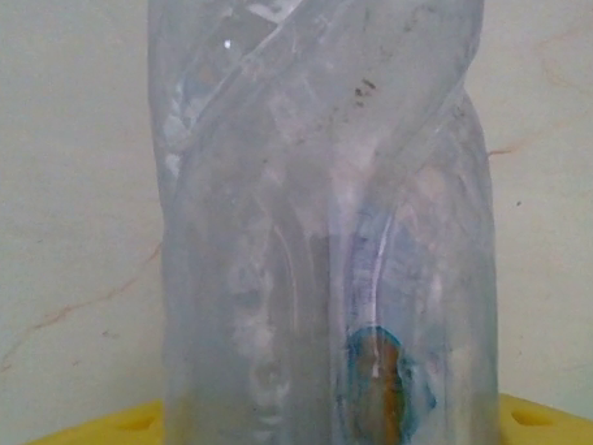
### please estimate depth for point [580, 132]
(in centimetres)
12.9 centimetres

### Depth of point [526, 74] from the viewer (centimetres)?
12.8 centimetres

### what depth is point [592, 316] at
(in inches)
4.9 inches

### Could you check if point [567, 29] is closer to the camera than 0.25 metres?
Yes

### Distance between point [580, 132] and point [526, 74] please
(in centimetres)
2.1 centimetres

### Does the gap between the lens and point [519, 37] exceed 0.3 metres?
No

